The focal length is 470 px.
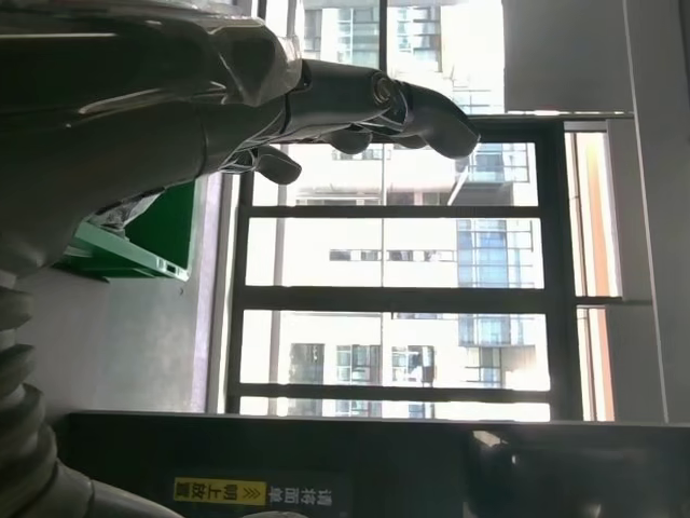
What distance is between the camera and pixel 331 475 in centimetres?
44.7

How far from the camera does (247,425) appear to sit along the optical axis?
1.534 feet

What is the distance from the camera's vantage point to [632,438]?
421 mm

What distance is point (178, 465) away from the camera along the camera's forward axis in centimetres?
46.5

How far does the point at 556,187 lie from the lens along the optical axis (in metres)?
2.364

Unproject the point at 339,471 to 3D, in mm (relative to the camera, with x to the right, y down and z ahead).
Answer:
(-6, 206, 448)

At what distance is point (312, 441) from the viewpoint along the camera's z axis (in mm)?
458

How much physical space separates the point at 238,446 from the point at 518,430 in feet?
0.896

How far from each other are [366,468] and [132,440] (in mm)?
241

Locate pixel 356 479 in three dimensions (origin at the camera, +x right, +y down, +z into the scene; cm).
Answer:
(1.1, 21.3, 44.4)

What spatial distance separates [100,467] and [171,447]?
7.6 centimetres

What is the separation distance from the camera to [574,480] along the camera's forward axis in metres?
0.420

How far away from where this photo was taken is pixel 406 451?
0.445m

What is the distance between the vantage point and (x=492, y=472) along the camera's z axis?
429mm

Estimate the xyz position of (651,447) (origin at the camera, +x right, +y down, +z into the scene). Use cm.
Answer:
(28.5, 17.5, 41.7)
